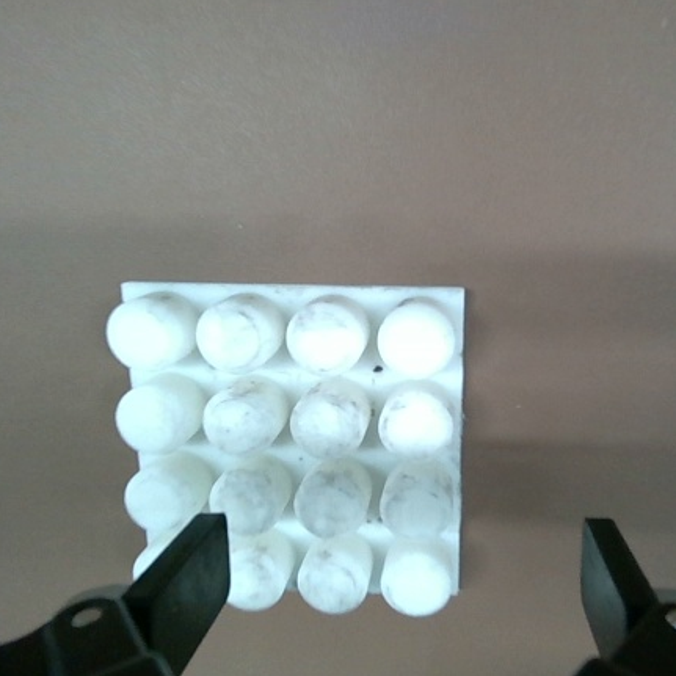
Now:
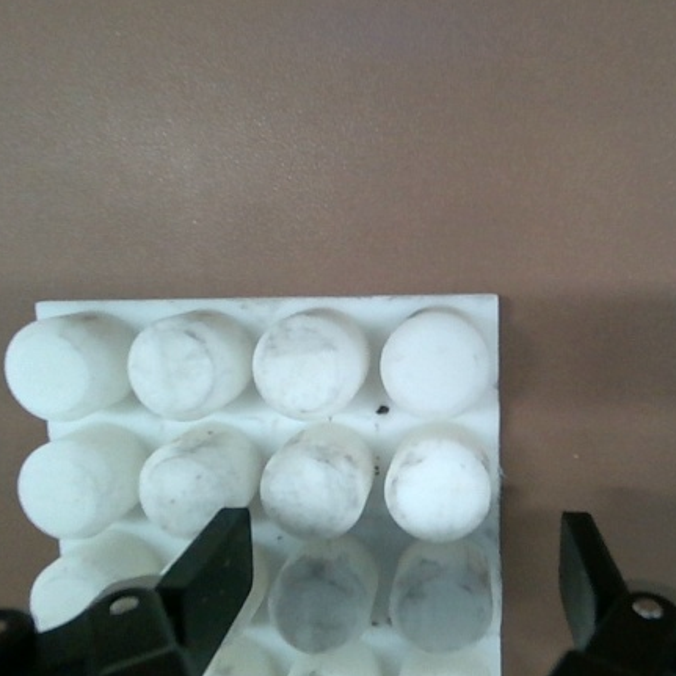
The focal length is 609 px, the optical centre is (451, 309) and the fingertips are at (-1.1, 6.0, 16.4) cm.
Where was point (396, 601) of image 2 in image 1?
[384, 503]
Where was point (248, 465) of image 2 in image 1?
[281, 406]
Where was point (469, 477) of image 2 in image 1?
[438, 419]
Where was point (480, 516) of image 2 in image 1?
[446, 446]
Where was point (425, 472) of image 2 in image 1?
[407, 415]
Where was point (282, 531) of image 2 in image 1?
[305, 453]
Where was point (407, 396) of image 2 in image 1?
[395, 361]
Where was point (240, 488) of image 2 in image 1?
[276, 422]
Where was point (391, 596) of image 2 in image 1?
[381, 500]
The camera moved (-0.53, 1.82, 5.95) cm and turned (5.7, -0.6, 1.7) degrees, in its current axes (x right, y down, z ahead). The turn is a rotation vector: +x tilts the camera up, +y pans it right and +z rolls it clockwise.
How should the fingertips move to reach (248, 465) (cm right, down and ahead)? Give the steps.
In image 1: (281, 406)
Lens distortion: small
With the camera's turn undone = (281, 406) rotated by (-5.7, 0.6, -1.7) degrees = (288, 474)
Shift in x = 288 - 248 = 40 px
Pixels from centre = 288 - 451 = -163 px
Depth = (focal length × move right - pixels from centre × move ahead) / shift = (609 × (-0.53) - (-163) × 5.95) / 40 = (-322.77 - (-969.85)) / 40 = 647.08 / 40 = 16.2 cm
Right of the camera = (x - centre x) × depth / focal length = (248 - 451) × 16.2 / 609 = -5.4 cm
Down from the camera = (y - centre y) × depth / focal length = (465 - 309) × 16.2 / 609 = 4.1 cm
From the fingertips = (right, down, depth) - fingertips = (-5.4, 4.1, 16.2) - (-1.1, 6.0, 16.4) = (-4.3, -1.9, -0.2) cm
Would closing now pinch that exact spot? no
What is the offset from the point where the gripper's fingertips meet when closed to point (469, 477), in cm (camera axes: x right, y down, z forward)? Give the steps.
In image 1: (438, 419)
Lens distortion: small
With the camera's turn undone = (438, 419) rotated by (-5.7, 0.6, -1.7) degrees = (448, 483)
Shift in x = 448 - 469 = -21 px
Pixels from centre = 448 - 451 = -3 px
Depth = (focal length × move right - pixels from centre × move ahead) / shift = (609 × (-0.53) - (-3) × 5.95) / (-21) = (-322.77 - (-17.85)) / (-21) = -304.92 / (-21) = 14.5 cm
Right of the camera = (x - centre x) × depth / focal length = (469 - 451) × 14.5 / 609 = 0.4 cm
Down from the camera = (y - centre y) × depth / focal length = (477 - 309) × 14.5 / 609 = 4.0 cm
From the fingertips = (right, down, depth) - fingertips = (0.4, 4.0, 14.5) - (-1.1, 6.0, 16.4) = (1.5, -2.0, -1.9) cm
Would closing now pinch that exact spot? no
